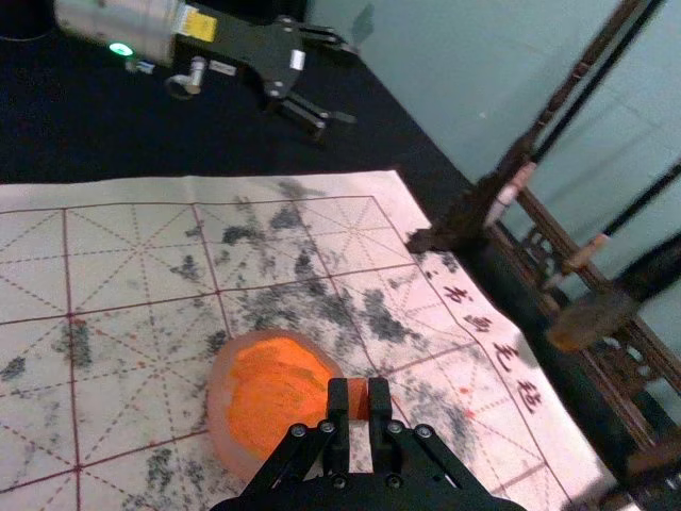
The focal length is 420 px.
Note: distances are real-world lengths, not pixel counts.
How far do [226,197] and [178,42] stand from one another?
0.137 meters

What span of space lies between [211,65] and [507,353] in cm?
33.7

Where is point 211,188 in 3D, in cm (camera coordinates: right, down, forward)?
(-12.1, -6.4, 39.9)

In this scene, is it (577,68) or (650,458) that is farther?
(577,68)

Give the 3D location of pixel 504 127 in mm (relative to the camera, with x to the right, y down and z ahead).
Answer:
(201, -155, 502)

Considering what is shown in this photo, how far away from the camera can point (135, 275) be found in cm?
31.2

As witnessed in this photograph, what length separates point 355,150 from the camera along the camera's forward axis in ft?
1.716

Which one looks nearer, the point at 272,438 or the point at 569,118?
the point at 272,438

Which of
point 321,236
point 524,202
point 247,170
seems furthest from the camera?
point 247,170

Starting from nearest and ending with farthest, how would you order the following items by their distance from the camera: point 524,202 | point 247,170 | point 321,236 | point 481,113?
point 524,202 < point 321,236 < point 247,170 < point 481,113

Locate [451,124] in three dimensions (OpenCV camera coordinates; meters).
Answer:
(0.156, -0.180, 0.572)

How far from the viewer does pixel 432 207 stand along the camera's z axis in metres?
0.489

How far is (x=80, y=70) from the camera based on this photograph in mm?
455

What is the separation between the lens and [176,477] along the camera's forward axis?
0.233m

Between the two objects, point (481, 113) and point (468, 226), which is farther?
point (481, 113)

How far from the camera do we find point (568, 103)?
37.1 centimetres

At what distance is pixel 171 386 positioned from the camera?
0.266m

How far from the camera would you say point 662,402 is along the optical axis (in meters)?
0.376

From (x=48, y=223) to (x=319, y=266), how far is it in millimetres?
216

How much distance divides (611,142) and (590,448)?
0.926ft

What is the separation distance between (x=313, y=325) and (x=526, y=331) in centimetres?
20.6

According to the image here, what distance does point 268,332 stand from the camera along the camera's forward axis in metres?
0.298

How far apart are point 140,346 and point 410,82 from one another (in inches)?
21.29
